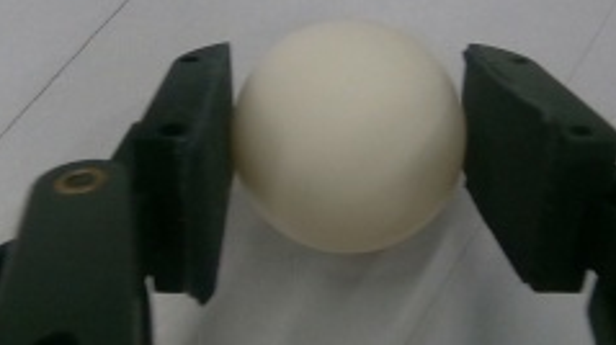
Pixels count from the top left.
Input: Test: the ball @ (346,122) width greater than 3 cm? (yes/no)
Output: yes
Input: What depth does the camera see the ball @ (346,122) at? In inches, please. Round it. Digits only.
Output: 4
